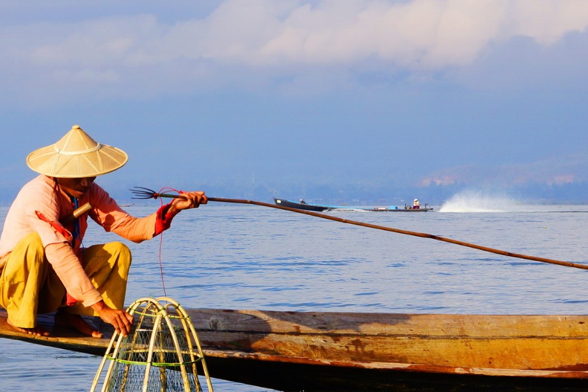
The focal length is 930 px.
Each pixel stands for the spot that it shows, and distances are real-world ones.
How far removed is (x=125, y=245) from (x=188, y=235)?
158 ft

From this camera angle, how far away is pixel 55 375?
952 centimetres

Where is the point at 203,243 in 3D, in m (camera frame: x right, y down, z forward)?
(-4.14, 2.21, 42.44)

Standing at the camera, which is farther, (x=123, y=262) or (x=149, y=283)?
(x=149, y=283)

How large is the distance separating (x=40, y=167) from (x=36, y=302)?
0.98 meters

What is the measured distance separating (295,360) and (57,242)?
78.3 inches

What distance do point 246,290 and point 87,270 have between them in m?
12.3

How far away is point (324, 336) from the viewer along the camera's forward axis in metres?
7.43

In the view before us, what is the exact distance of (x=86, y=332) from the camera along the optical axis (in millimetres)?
6966

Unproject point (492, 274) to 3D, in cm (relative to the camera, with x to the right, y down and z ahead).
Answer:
(503, 203, 2436)

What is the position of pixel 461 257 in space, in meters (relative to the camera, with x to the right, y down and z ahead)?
(5.75, 2.15, 32.88)

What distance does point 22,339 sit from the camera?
6.59 metres

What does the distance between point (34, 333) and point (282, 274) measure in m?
17.6

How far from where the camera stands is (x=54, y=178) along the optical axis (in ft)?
22.2

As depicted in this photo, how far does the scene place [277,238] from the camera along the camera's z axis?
47.6 meters

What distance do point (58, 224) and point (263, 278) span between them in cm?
1599

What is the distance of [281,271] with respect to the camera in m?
25.1

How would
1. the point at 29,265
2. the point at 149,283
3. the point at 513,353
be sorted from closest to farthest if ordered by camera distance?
1. the point at 29,265
2. the point at 513,353
3. the point at 149,283

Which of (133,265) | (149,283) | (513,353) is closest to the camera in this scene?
(513,353)

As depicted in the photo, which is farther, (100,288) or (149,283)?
(149,283)

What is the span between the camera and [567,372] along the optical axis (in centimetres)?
741

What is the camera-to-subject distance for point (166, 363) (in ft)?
22.4

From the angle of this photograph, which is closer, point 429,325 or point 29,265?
point 29,265
